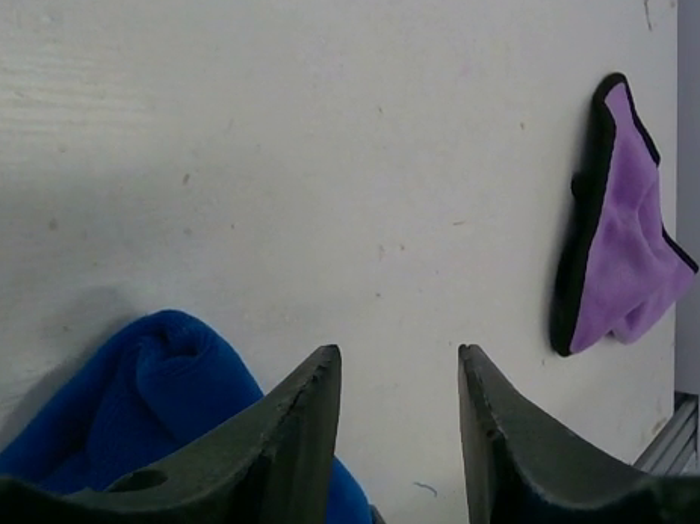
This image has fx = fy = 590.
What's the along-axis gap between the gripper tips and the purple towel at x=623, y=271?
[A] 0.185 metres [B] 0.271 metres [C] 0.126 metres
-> [A]
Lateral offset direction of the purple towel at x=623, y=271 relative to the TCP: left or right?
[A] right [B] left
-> [A]
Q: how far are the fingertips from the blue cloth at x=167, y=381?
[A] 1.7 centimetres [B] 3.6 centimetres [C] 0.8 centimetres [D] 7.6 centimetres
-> [D]
